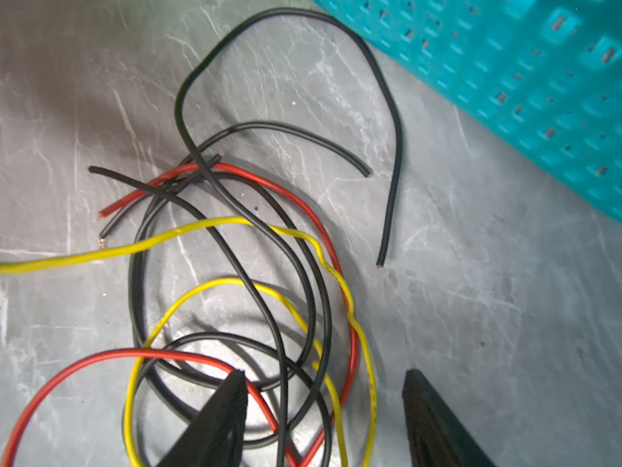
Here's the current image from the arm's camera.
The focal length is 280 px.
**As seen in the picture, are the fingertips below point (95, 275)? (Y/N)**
Y

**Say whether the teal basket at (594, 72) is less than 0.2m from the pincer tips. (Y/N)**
Y

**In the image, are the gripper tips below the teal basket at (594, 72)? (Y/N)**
Y

